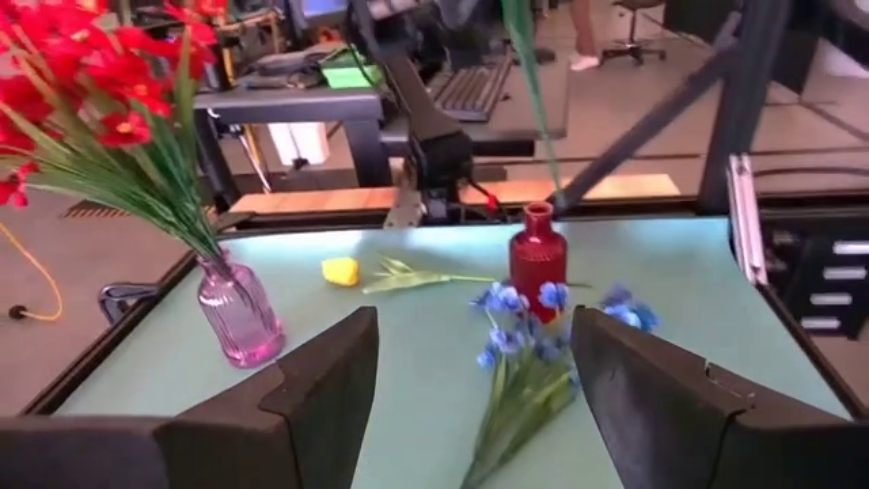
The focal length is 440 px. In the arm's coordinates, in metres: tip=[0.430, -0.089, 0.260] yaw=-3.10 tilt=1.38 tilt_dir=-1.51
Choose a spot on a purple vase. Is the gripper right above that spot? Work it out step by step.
Purple vase: pixel (234, 300)
Going straight down, the gripper lands: below the picture
Error right in the picture ≈ -0.227 m
Error up in the picture ≈ 0.259 m
Picture right, in the arm's axes = (cos(yaw), sin(yaw)) = (cos(-3.10), sin(-3.10)) = (-0.999, -0.042)
Picture up, in the arm's axes = (-sin(yaw), cos(yaw)) = (0.042, -0.999)
Move = error right · picture right + error up · picture up = -0.227 · (-0.999, -0.042) + 0.259 · (0.042, -0.999) = (0.238, -0.249) m
Target = tip + move = (0.430, -0.089) + (0.238, -0.249) = (0.668, -0.338) m
Distance to move = √(0.238² + (-0.249)²) = 0.344 m
Lined up (within 0.02 m)? 0.344 ≥ 0.02, so no
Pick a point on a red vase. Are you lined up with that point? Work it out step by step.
Red vase: pixel (538, 245)
Going straight down, the gripper lands: below the picture
Error right in the picture ≈ 0.075 m
Error up in the picture ≈ 0.292 m
Picture right, in the arm's axes = (cos(yaw), sin(yaw)) = (cos(-3.10), sin(-3.10)) = (-0.999, -0.042)
Picture up, in the arm's axes = (-sin(yaw), cos(yaw)) = (0.042, -0.999)
Move = error right · picture right + error up · picture up = 0.075 · (-0.999, -0.042) + 0.292 · (0.042, -0.999) = (-0.063, -0.295) m
Target = tip + move = (0.430, -0.089) + (-0.063, -0.295) = (0.367, -0.384) m
Distance to move = √((-0.063)² + (-0.295)²) = 0.302 m
Lined up (within 0.02 m)? 0.302 ≥ 0.02, so no
